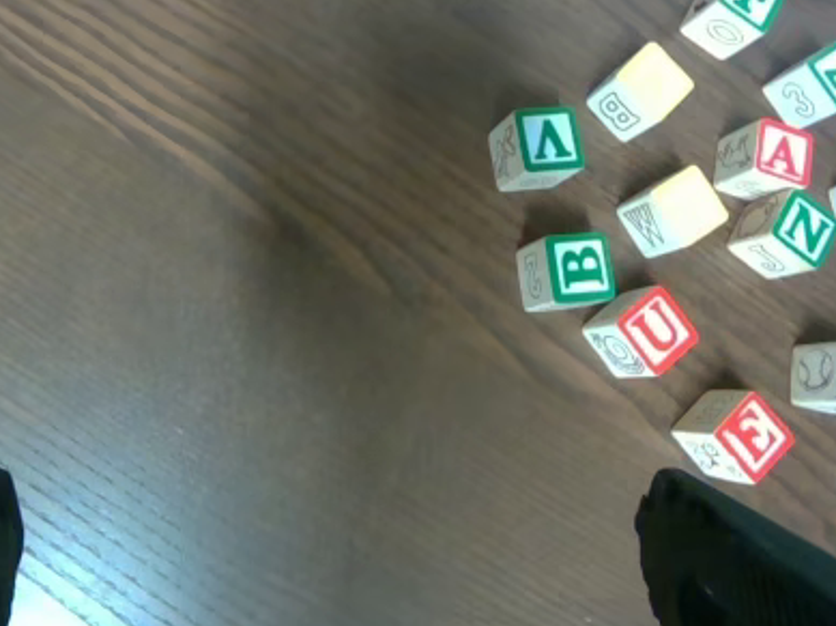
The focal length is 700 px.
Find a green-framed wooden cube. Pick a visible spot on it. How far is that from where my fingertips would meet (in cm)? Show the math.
Where the fingertips would meet: pixel (316, 511), depth: about 9.5 cm
Green-framed wooden cube: pixel (564, 261), depth: about 30.5 cm
Ahead = object depth - fingertip depth = 30.5 - 9.5 = 21.0 cm
Right of the fingertips: about 10.6 cm
Down from the fingertips: about -3.5 cm
Total distance = sqrt(ahead^2 + right^2 + down^2) = sqrt(21.0^2 + 10.6^2 + (-3.5)^2) = 23.8 cm
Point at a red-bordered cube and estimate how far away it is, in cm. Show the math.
Pixel: (641, 334)
Edges: (604, 362), (678, 306)
Size in pixels = sqrt((678 - 604)^2 + (362 - 306)^2) = 93 px
Real size: about 4.1 cm
Depth = focal length * real size / size in pixels = 700 * 4.1 / 93 = 30.9 cm
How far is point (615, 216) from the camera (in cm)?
34.7
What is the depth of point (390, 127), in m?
0.337
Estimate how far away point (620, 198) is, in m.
0.349
